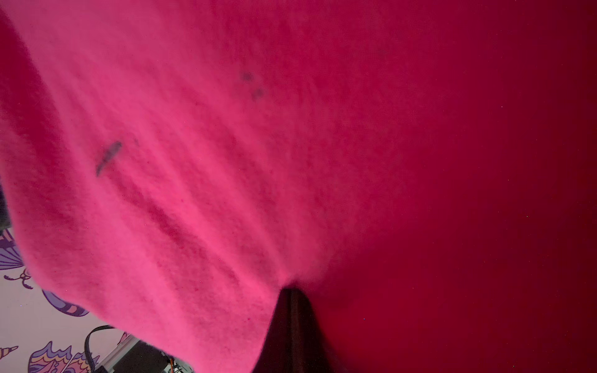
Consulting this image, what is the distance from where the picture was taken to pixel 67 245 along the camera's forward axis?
0.338ft

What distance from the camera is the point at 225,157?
0.070 metres

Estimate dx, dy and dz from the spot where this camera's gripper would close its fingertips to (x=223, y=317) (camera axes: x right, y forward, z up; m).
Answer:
(-0.036, 0.009, -0.012)

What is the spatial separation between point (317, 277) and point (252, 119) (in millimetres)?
63

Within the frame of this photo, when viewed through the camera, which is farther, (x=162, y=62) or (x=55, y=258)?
(x=55, y=258)

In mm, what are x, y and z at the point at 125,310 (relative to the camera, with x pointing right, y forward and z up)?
(-93, 116, -66)

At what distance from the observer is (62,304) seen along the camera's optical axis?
49.0 centimetres

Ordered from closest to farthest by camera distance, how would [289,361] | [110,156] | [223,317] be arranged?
[289,361]
[110,156]
[223,317]

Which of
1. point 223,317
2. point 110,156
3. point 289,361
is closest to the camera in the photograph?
point 289,361

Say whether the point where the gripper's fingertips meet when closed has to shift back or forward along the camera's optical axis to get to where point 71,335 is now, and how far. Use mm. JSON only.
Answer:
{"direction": "forward", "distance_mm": 417}

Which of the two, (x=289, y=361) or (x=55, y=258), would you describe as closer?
(x=289, y=361)

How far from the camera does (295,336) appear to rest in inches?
2.65

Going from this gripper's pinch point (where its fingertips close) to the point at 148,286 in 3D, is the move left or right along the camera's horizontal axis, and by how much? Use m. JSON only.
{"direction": "left", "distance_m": 0.074}

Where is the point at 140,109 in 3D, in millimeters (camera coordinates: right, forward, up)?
(-53, 72, 24)

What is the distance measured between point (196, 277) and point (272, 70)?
89 millimetres

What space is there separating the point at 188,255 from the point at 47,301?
2.178ft

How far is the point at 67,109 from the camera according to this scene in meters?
0.082

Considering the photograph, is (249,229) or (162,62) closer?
(162,62)

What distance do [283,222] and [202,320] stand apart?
72 mm

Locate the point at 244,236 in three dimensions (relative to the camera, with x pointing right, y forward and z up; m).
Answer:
(-0.020, 0.087, -0.020)

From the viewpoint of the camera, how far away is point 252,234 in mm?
86

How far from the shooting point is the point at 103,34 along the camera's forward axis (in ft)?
0.213

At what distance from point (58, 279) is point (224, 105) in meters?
0.129

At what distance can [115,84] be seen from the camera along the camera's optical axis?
0.234 feet

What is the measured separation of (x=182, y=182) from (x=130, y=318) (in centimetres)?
9.4

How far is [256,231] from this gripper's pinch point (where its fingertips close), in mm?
37

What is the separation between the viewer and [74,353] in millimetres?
524
